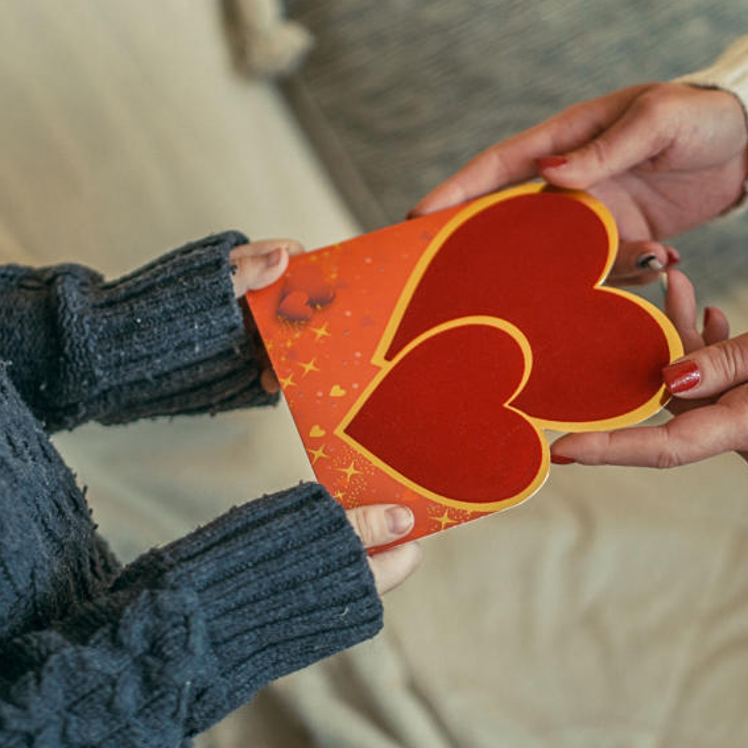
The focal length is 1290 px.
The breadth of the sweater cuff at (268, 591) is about 8cm.
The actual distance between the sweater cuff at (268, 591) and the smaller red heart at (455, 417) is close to 12cm.
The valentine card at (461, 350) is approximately 15cm in width.
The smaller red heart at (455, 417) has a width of 9cm.
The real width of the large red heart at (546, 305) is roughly 14cm.
